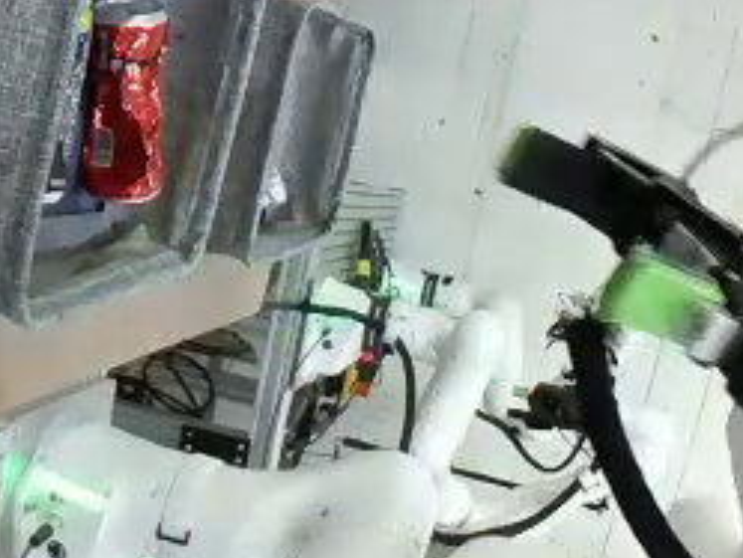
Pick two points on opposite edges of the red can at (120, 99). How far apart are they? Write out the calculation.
Real size ≈ 4.5 cm
Edge pixels: (91, 99), (163, 100)
Apparent size = sqrt((163 - 91)^2 + (100 - 99)^2) = 72 px
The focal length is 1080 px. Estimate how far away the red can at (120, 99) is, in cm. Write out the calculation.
Depth = focal length * real size / apparent size = 1080 * 4.5 / 72 = 67.5 cm
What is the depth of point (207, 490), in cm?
102.4
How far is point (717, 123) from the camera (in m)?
3.357
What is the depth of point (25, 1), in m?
0.456
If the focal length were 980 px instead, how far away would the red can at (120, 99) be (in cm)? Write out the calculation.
Depth = focal length * real size / apparent size = 980 * 4.5 / 72 = 61.2 cm
